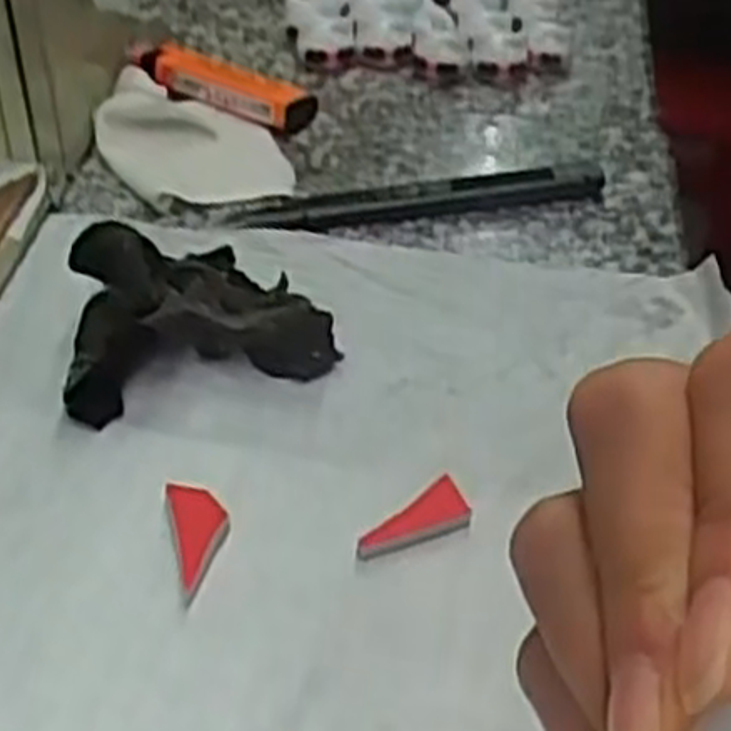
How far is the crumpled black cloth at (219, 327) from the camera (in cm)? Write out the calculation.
Edge pixels: (73, 355), (343, 355)
Actual span: about 8.3 cm
Span in pixels = 343 - 73 = 270 px
Focal length: about 1280 px
Depth = focal length * actual span / span in pixels = 1280 * 8.3 / 270 = 39.3 cm
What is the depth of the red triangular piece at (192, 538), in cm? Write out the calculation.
Edge pixels: (168, 482), (188, 606)
Actual span: about 3.4 cm
Span in pixels = sqrt((188 - 168)^2 + (606 - 482)^2) = 126 px
Depth = focal length * actual span / span in pixels = 1280 * 3.4 / 126 = 34.5 cm
